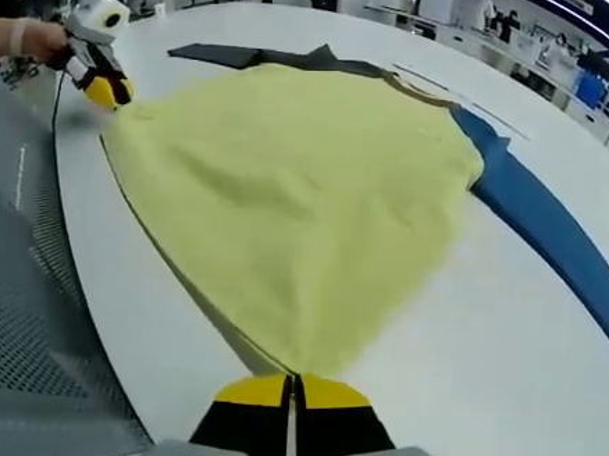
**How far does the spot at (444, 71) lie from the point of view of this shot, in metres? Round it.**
0.50 metres

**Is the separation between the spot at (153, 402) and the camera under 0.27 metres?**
yes

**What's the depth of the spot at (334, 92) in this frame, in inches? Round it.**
14 inches

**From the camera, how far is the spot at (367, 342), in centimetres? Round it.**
15 centimetres

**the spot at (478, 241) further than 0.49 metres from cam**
no

